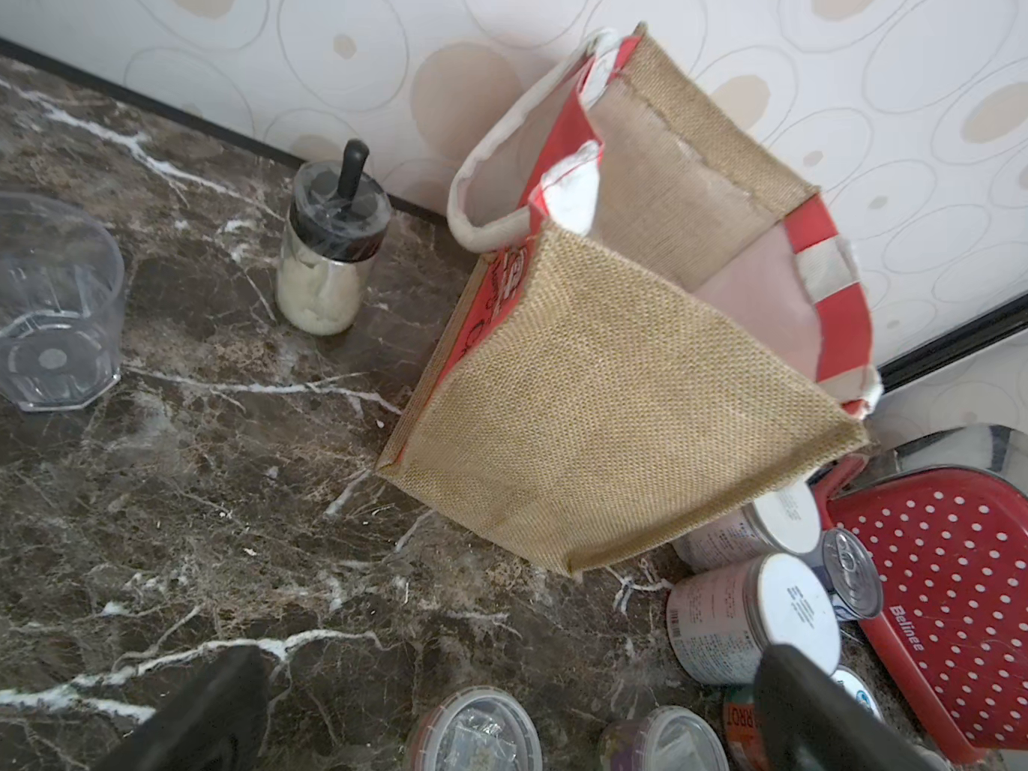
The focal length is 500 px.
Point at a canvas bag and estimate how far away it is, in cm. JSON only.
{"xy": [607, 413], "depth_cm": 27.5}
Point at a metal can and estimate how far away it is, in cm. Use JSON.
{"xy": [777, 523], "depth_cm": 40.8}
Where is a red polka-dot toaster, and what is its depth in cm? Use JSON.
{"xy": [1012, 635], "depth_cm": 44.5}
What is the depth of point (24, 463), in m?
0.281
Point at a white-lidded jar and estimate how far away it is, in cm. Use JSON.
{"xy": [757, 604], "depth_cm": 36.4}
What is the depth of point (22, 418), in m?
0.290
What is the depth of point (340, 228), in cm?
31.6
